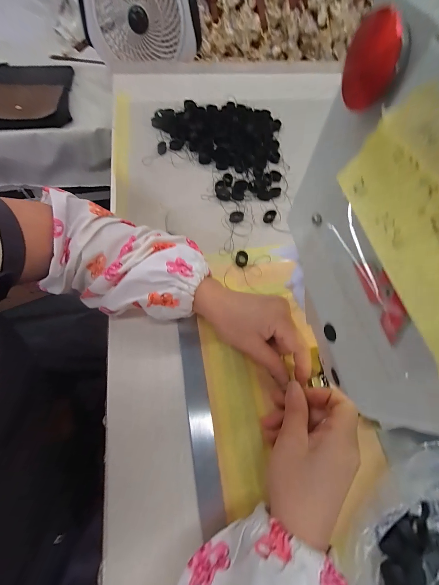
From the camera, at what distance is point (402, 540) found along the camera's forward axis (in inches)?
7.59

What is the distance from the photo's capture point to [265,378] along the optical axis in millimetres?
263

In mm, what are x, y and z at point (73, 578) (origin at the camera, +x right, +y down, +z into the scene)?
(-176, 345, 299)

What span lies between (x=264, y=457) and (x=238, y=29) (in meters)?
0.959

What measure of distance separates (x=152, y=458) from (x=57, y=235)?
0.234m

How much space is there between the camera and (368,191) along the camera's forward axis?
0.091 metres

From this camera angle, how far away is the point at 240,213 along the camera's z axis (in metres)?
0.353

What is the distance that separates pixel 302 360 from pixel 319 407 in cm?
4.3

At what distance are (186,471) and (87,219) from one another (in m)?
0.266

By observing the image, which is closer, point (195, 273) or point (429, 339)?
point (429, 339)

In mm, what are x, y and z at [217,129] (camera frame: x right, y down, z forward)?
(-4, -283, 431)

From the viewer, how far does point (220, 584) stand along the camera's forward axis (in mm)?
154

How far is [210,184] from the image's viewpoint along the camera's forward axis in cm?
38.5

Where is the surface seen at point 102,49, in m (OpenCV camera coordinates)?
(-0.261, -0.542, 0.554)

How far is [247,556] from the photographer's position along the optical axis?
0.154 meters

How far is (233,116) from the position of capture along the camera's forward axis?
0.441m

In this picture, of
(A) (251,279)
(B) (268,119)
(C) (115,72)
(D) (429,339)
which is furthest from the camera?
(C) (115,72)

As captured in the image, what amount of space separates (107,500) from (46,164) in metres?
0.721

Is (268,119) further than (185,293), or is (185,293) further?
(268,119)

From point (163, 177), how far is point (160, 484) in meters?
0.389

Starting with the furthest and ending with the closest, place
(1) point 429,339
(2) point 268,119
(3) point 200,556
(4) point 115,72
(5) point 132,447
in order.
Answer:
(4) point 115,72 → (2) point 268,119 → (5) point 132,447 → (3) point 200,556 → (1) point 429,339

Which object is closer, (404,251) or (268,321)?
(404,251)

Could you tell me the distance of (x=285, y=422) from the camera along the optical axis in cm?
20.7
